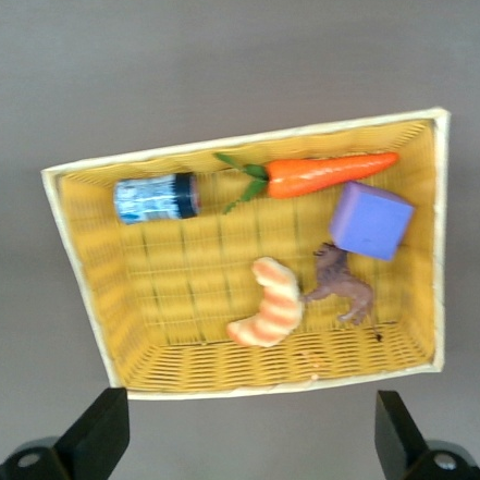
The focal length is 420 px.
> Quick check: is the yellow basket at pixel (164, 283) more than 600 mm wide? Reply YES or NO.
NO
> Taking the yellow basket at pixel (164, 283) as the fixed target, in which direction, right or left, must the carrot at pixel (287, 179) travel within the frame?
left
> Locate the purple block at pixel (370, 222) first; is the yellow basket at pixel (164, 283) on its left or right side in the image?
left
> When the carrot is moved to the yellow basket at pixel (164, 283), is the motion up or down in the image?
down
